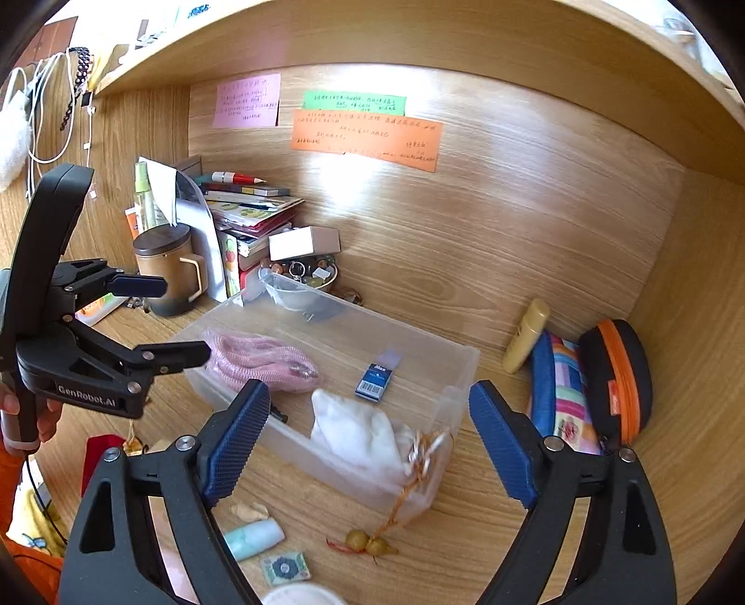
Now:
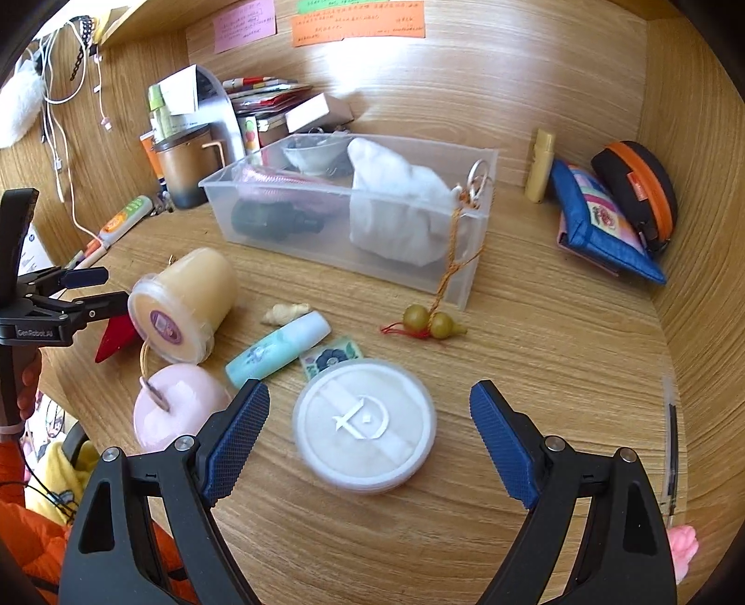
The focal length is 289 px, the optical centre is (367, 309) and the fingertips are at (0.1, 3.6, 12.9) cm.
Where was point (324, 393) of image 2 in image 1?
[278, 599]
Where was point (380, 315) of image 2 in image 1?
[328, 524]
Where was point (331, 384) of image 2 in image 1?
[283, 596]
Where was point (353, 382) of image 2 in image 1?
[300, 598]
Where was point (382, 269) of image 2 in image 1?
[336, 481]
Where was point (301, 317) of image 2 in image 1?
[260, 521]
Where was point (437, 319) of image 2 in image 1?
[374, 543]
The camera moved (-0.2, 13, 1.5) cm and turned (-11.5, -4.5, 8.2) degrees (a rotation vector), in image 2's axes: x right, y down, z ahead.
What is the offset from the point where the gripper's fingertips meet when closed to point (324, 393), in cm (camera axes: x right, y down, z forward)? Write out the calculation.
Match in image 1: (278, 599)
Lens distortion: too large to triangulate
Estimated depth: about 13.0 cm
Right of the camera = (x - centre x) * depth / focal length = (324 - 367) * 13.0 / 289 = -1.9 cm
Down from the camera = (y - centre y) * depth / focal length = (393 - 309) * 13.0 / 289 = 3.8 cm
From the fingertips = (right, down, depth) - fingertips = (-1.9, 3.8, 13.0) - (0.1, 3.6, 12.9) = (-2.0, 0.2, 0.1) cm
If I closed now, would that point be between the fingertips? maybe
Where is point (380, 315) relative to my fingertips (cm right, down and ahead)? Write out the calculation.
Match in image 1: (328, 524)
Lens distortion: too large to triangulate
Estimated depth: about 20.0 cm
Right of the camera = (x - centre x) * depth / focal length = (380 - 367) * 20.0 / 289 = 0.9 cm
Down from the camera = (y - centre y) * depth / focal length = (315 - 309) * 20.0 / 289 = 0.4 cm
From the fingertips = (right, down, depth) - fingertips = (0.9, 0.4, 20.0) - (0.1, 3.6, 12.9) = (0.8, -3.2, 7.1) cm
If I closed now, would that point be between the fingertips? no
